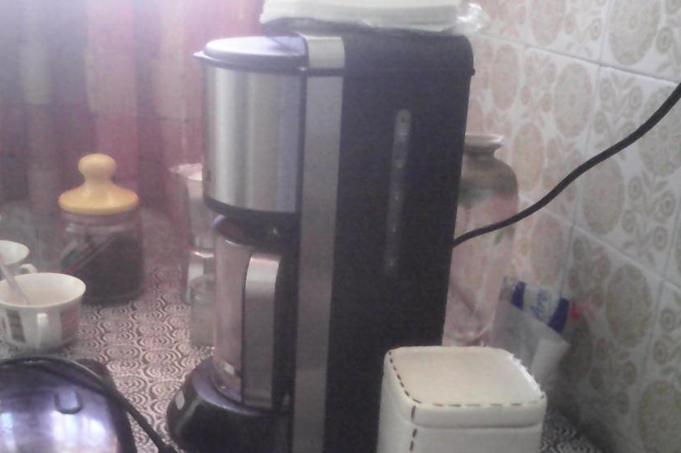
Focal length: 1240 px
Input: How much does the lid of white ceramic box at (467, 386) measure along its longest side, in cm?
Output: approximately 11.8 cm
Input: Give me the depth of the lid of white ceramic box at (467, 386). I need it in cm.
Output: approximately 89.4 cm
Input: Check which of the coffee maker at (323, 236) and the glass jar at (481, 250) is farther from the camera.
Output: the glass jar
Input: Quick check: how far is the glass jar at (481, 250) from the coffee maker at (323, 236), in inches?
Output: approximately 10.9 in
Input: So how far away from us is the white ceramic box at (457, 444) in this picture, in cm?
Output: approximately 87.2 cm
